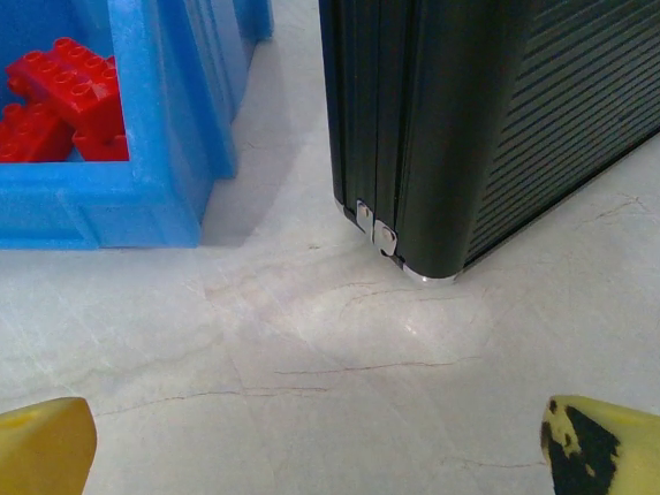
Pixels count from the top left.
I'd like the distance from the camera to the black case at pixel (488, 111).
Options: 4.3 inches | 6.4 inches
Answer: 4.3 inches
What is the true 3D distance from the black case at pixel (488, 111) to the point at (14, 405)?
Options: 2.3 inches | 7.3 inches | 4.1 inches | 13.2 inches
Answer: 7.3 inches
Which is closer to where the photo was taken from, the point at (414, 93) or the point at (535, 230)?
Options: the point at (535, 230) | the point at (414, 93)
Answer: the point at (414, 93)
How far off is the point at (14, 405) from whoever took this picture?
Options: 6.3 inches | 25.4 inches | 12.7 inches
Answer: 6.3 inches
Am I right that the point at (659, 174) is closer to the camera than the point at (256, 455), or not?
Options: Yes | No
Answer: No
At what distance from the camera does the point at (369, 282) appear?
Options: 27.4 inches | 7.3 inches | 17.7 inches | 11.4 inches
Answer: 7.3 inches
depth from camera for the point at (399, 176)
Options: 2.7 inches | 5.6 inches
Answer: 5.6 inches
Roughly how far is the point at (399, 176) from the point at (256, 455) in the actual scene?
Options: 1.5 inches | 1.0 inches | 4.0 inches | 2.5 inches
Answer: 4.0 inches
